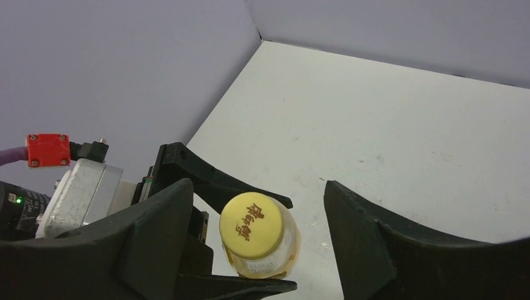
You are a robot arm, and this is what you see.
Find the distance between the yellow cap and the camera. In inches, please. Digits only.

6.1

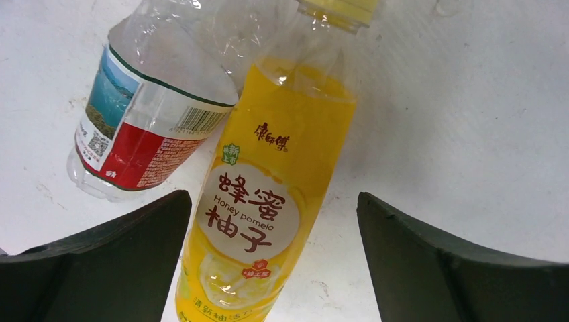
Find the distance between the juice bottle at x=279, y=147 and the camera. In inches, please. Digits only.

4.5

